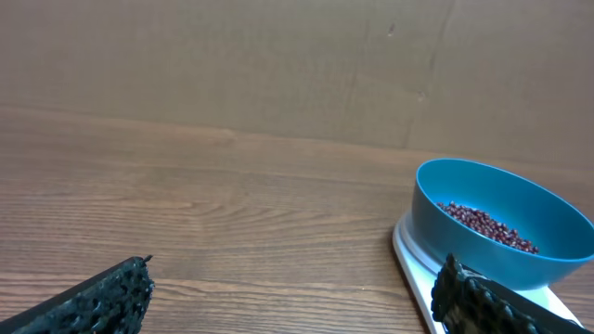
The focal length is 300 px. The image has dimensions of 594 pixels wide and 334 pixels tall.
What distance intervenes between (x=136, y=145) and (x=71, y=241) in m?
0.219

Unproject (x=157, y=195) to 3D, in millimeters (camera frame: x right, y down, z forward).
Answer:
(-179, 34, 381)

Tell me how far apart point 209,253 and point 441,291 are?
261 millimetres

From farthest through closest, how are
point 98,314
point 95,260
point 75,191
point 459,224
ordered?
point 75,191 > point 95,260 > point 459,224 > point 98,314

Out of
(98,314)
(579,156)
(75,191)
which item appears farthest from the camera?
(579,156)

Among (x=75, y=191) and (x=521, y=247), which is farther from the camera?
(x=75, y=191)

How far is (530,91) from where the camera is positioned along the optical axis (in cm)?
62.0

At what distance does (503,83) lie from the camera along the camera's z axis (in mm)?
607

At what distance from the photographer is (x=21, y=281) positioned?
25.4cm

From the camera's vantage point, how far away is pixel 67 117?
1.736 feet

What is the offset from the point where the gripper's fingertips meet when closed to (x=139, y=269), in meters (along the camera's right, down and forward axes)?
(-0.047, -0.003, -0.005)

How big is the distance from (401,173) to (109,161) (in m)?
0.471

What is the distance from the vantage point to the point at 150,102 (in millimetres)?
568

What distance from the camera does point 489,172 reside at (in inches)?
14.65

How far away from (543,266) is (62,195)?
49.5 cm

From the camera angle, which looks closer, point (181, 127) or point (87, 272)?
point (87, 272)

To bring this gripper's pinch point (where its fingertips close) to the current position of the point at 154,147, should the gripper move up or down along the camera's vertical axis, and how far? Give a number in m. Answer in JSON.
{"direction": "up", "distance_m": 0.066}

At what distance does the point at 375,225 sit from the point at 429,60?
0.363 metres

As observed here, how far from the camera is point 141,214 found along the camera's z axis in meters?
0.346

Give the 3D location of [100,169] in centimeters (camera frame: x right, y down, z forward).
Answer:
(-27.3, 0.1, 41.2)

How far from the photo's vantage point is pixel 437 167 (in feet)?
1.239

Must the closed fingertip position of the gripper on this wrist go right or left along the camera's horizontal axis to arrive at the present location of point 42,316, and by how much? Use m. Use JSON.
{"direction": "left", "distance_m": 0.050}

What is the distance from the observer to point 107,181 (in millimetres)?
390

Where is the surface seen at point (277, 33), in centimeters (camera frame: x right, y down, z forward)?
(-3.8, -23.6, 52.8)

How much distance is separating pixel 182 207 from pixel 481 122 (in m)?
0.623

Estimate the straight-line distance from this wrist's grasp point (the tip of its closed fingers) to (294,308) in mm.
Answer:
200
